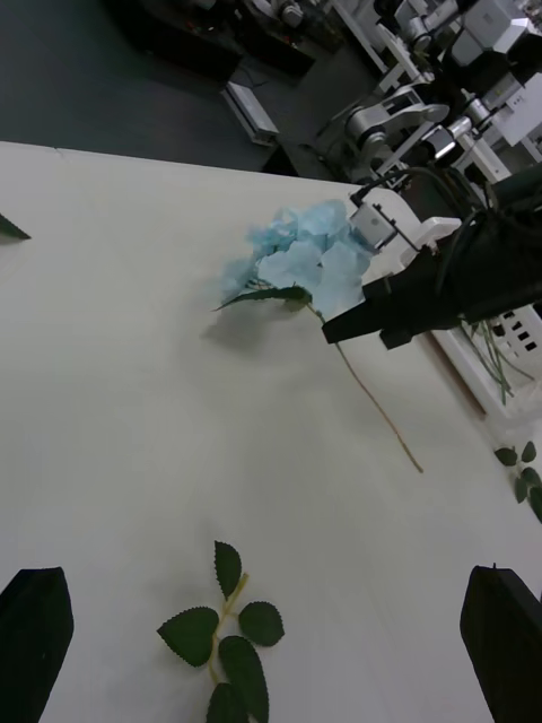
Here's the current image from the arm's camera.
Of the spot at pixel (85, 374) and the spot at pixel (321, 234), which is a longer way from the camera? -> the spot at pixel (321, 234)
Depth estimate for the spot at pixel (271, 707), please. (Unit: metres) -> about 0.301 meters
depth of the spot at pixel (244, 118)
(Unit: metres) -> about 2.549 meters
Please determine how far apart the spot at pixel (271, 707) and the spot at pixel (117, 681) are. (Unit: metres) -> about 0.112 meters
is the spot at pixel (117, 681) closer than 0.1 meters to the camera
Answer yes or no. -> no
